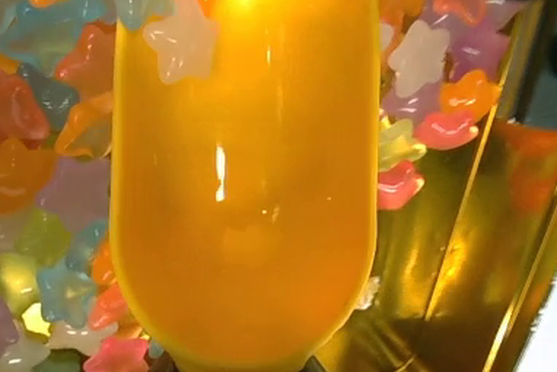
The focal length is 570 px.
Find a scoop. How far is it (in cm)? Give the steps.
Position in the image: (190, 209)
Edges: (112, 256), (369, 264)
Size in pixels = sqrt((369 - 112)**2 + (264 - 256)**2) = 257 px
Actual size ~ 5.3 cm
Depth = focal length * actual size / size in pixels = 570 * 5.3 / 257 = 11.8 cm
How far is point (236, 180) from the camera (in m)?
0.116
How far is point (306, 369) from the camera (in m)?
0.115
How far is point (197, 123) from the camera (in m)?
0.115
